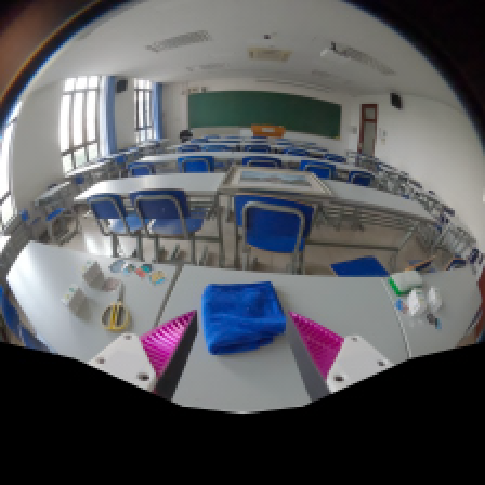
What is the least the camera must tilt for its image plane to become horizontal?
~54°
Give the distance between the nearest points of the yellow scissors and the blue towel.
~18 centimetres
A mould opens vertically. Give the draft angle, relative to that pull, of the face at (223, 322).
~79°
